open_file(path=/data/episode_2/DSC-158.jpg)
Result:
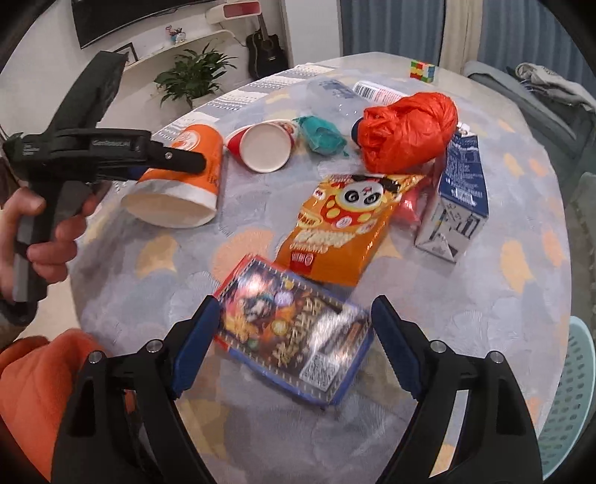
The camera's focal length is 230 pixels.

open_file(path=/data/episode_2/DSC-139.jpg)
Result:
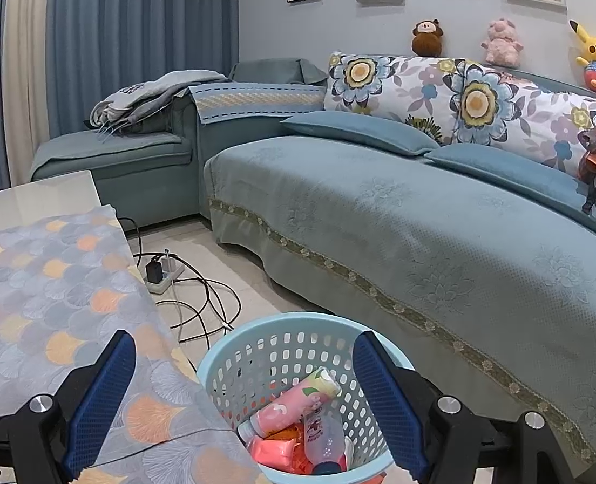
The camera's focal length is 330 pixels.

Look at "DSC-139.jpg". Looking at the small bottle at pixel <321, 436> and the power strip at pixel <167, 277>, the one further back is the power strip.
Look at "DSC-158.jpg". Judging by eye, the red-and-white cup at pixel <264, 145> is 8.0 inches from the camera.
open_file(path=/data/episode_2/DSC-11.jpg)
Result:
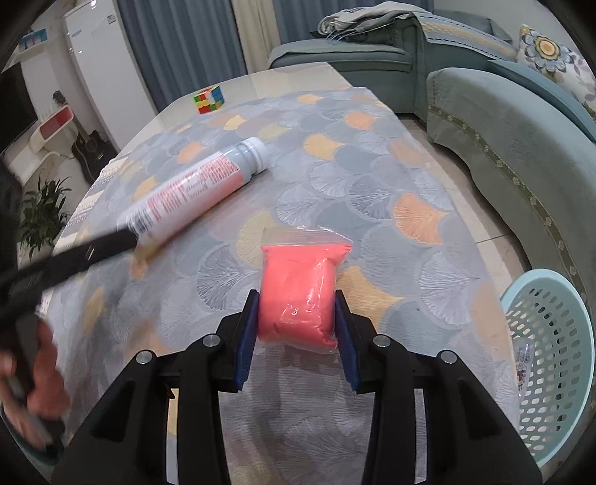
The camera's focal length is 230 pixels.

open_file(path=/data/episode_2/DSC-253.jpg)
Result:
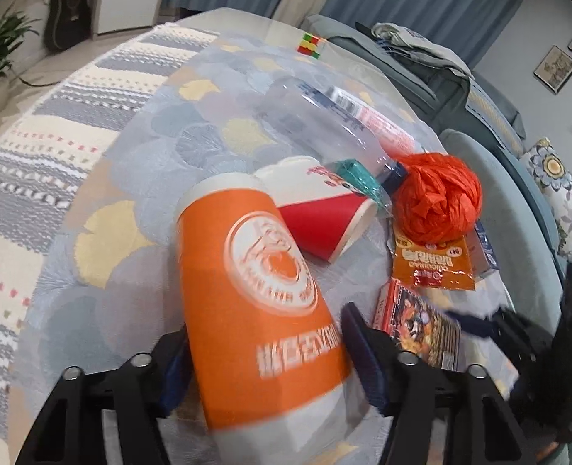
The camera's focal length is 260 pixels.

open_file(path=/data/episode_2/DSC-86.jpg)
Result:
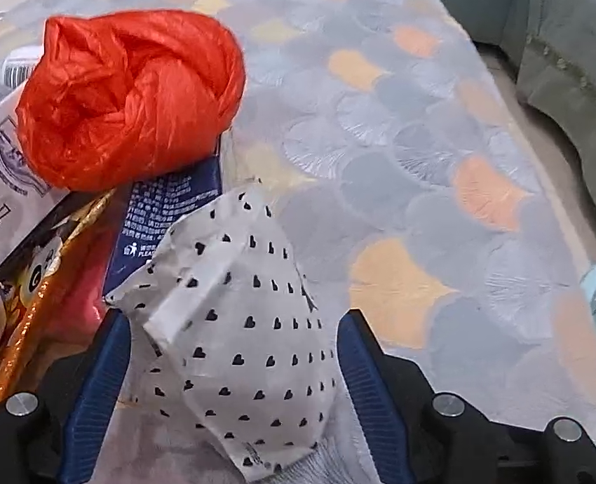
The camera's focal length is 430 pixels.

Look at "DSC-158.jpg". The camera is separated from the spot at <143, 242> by 7.3 inches.
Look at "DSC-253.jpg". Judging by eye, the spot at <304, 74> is 14.2 inches from the camera.
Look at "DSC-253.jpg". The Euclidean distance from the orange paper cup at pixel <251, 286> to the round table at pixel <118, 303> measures 3.0 inches.
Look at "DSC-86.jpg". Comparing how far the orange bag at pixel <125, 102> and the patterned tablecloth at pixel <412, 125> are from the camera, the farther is the patterned tablecloth.
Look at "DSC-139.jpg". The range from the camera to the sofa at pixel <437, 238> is 24.6 inches.
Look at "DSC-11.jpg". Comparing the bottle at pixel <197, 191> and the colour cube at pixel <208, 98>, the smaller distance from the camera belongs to the bottle.
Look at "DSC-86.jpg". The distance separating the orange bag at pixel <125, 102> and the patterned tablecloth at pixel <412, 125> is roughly 7.6 inches.
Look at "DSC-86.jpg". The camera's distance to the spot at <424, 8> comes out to 16.3 inches.
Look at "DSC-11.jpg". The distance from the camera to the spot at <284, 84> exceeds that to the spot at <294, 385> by 15.4 inches.
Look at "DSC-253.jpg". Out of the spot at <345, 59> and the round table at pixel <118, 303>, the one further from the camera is the spot at <345, 59>.
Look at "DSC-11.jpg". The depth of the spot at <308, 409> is 4.1 inches.
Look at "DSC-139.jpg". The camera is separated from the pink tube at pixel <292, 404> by 17.5 inches.
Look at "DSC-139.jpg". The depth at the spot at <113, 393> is 3.3 inches.
